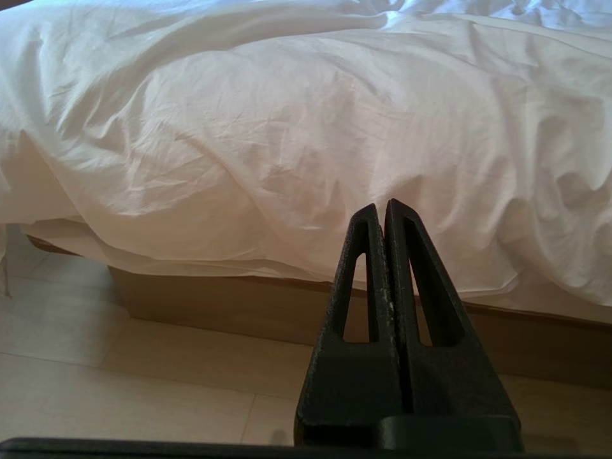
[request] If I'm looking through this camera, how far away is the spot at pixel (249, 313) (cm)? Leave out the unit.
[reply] 90.3
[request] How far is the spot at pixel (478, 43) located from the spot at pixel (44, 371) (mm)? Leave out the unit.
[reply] 1020
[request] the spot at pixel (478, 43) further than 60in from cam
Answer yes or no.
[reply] no
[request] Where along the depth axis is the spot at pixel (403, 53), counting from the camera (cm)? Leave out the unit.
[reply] 57.6
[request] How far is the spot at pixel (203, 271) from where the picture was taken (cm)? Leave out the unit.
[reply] 67.8
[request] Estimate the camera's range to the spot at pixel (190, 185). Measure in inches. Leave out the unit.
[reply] 20.9
